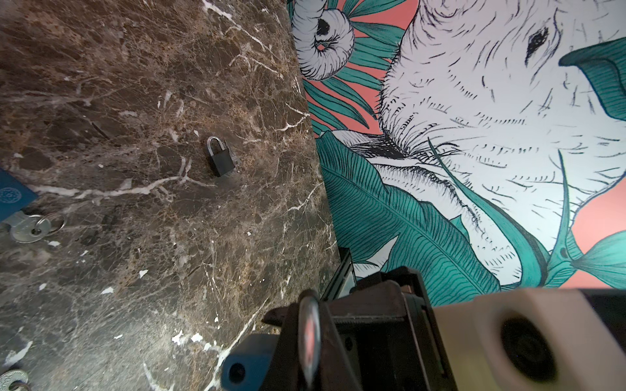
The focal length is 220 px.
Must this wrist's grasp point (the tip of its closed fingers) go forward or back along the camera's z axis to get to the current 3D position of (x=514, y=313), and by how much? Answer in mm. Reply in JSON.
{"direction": "back", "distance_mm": 18}

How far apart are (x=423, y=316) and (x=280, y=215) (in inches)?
12.61

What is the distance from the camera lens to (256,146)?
38.8cm

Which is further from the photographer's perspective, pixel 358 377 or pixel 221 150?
pixel 221 150

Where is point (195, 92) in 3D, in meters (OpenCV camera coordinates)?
(-0.149, -0.120, 0.295)

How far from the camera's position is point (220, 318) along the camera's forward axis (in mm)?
286

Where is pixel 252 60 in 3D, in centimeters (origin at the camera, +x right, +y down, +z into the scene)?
(-10.0, -22.1, 40.7)

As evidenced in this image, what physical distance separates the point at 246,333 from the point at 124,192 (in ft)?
0.79

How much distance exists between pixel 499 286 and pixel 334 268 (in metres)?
0.42

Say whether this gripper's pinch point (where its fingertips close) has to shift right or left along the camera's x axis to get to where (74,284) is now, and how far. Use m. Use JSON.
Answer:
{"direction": "left", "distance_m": 0.186}

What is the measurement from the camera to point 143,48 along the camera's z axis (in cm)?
24.4

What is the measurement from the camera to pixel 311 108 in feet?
2.18

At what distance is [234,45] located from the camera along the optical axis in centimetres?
37.1

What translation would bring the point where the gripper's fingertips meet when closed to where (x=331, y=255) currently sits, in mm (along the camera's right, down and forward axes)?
(69, 120, 508)

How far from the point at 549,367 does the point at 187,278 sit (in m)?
0.29

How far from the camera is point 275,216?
412 mm

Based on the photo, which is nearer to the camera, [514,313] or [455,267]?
[514,313]

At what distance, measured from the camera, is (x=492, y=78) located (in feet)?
1.53

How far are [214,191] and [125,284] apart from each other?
0.13m

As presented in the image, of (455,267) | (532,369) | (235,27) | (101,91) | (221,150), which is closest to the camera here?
(532,369)

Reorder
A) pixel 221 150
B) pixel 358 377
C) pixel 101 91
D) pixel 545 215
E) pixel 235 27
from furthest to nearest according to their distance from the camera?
pixel 545 215, pixel 235 27, pixel 221 150, pixel 101 91, pixel 358 377

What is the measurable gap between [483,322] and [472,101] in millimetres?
554

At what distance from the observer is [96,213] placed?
194 millimetres

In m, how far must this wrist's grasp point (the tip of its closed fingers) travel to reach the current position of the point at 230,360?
0.04

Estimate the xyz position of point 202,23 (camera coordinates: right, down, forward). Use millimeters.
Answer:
(-150, -223, 317)

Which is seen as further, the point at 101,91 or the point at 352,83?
the point at 352,83

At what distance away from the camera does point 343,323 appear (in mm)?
119
